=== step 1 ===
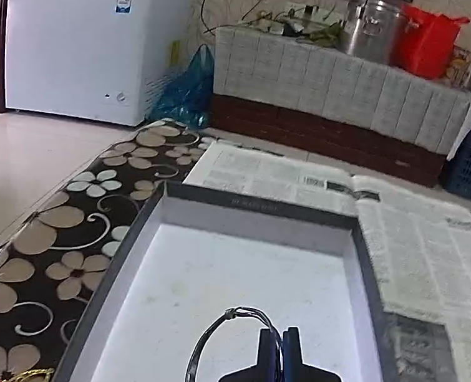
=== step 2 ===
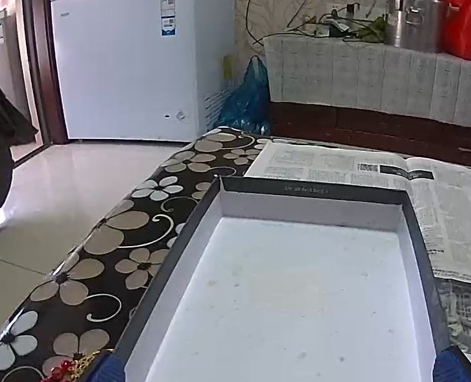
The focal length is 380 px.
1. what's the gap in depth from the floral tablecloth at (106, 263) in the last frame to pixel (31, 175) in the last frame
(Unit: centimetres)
Approximately 137 centimetres
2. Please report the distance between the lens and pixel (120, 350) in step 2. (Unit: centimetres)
Approximately 18 centimetres
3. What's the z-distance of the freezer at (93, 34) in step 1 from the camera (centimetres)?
Approximately 149 centimetres
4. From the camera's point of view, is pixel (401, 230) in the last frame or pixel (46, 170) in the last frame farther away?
Pixel (46, 170) in the last frame
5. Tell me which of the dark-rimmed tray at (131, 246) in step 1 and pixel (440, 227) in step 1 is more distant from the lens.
Pixel (440, 227) in step 1
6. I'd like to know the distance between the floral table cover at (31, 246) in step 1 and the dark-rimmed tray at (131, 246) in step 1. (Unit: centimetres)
Approximately 10 centimetres
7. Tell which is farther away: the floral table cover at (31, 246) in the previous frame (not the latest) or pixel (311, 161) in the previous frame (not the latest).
Pixel (311, 161) in the previous frame (not the latest)
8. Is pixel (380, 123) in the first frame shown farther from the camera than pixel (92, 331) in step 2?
Yes
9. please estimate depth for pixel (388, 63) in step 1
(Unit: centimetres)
Approximately 157 centimetres
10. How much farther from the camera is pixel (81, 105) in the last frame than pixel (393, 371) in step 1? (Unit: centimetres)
166 centimetres
